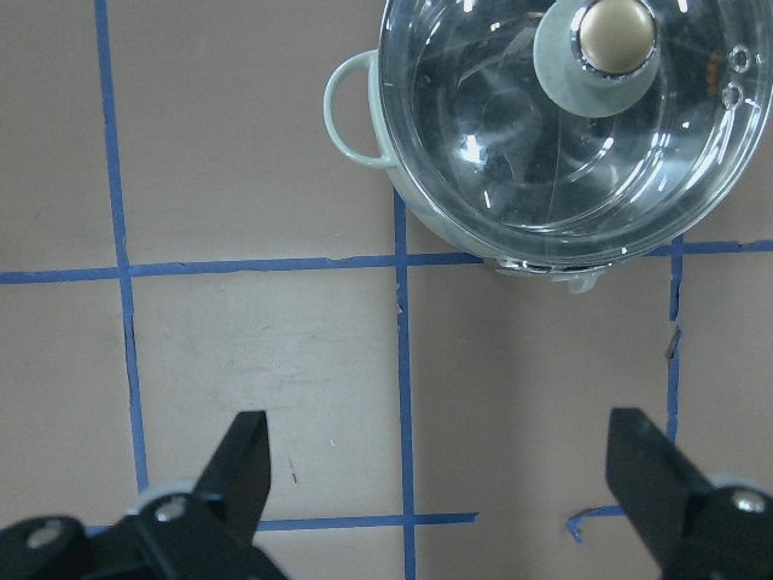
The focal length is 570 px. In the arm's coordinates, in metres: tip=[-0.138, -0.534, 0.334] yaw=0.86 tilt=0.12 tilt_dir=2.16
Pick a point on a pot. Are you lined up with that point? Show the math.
Pot: at (559, 135)
Spot straight below the gripper: (406, 298)
Error right in the image ≈ 0.117 m
Error up in the image ≈ 0.127 m
Image right, in the arm's axes = (cos(yaw), sin(yaw)) = (cos(0.86), sin(0.86)) = (0.652, 0.758)
Image up, in the arm's axes = (-sin(yaw), cos(yaw)) = (-0.758, 0.652)
Move = error right × image right + error up × image up = 0.117 × (0.652, 0.758) + 0.127 × (-0.758, 0.652) = (-0.020, 0.171) m
New position = tip + move = (-0.138, -0.534) + (-0.020, 0.171) = (-0.158, -0.363) m
Length of the move = √((-0.020)² + 0.171²) = 0.172 m
Lined up (within 0.02 m)? 0.172 ≥ 0.02, so no
